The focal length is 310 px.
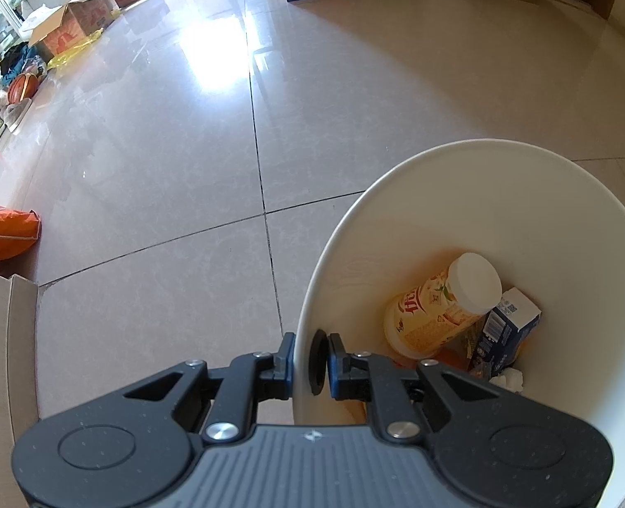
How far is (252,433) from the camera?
0.207 feet

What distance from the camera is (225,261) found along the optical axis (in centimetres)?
43.0

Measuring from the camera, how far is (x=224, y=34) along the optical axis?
2.293 ft

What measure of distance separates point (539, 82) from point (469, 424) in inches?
34.21

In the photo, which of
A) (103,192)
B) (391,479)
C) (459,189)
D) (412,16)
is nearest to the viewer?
(391,479)

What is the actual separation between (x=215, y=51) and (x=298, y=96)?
0.343 metres

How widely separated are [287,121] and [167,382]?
530 millimetres

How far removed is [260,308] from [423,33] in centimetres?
77.0

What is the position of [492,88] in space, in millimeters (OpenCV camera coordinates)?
(398, -372, 527)

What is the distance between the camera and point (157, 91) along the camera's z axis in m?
0.635

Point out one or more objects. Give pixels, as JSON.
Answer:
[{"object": "orange bag", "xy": [8, 235]}, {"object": "white cap", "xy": [475, 283]}, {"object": "white trash bin", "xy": [523, 196]}]

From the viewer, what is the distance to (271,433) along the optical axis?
0.063 meters

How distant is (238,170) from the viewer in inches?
19.69

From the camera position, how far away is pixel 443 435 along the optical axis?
0.057m

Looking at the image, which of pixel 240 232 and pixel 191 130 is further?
pixel 191 130

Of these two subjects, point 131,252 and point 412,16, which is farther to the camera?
point 412,16

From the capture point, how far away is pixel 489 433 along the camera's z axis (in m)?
0.054

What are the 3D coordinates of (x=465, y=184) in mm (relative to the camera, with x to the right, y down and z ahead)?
(103, -48, 186)
